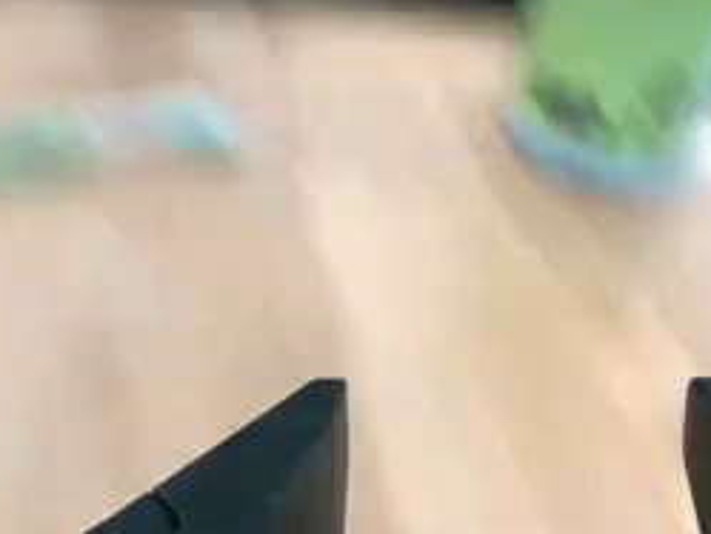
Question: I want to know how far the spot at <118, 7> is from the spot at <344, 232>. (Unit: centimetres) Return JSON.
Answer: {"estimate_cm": 25.6}

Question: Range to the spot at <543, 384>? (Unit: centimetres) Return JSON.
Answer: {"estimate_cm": 34.1}

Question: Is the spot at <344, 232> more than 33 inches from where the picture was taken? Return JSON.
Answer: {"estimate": false}

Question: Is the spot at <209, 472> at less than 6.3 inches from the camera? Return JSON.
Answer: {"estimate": true}

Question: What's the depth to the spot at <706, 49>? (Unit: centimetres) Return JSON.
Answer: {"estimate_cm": 41.5}

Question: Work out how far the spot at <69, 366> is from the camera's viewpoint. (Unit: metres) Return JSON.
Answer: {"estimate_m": 0.310}

